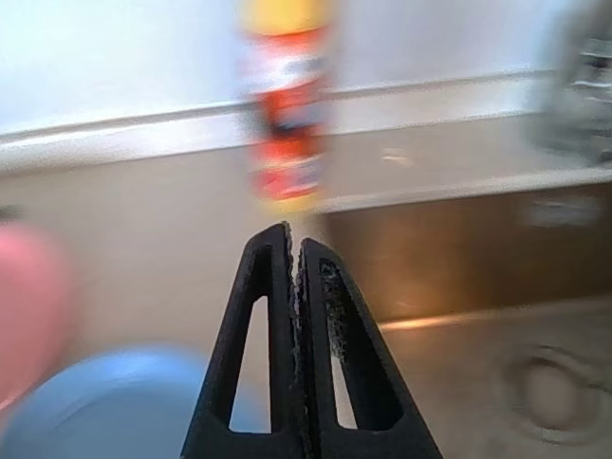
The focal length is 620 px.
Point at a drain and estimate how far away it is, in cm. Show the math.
Location: (545, 381)
Edge pixels: (500, 394), (602, 394)
Size in pixels = 602 - 500 = 102 px
True size ~ 10.3 cm
Distance from the camera = focal length * true size / size in pixels = 620 * 10.3 / 102 = 62.6 cm
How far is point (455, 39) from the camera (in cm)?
57.9
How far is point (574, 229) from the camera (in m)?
0.624
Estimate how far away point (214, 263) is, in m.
0.546
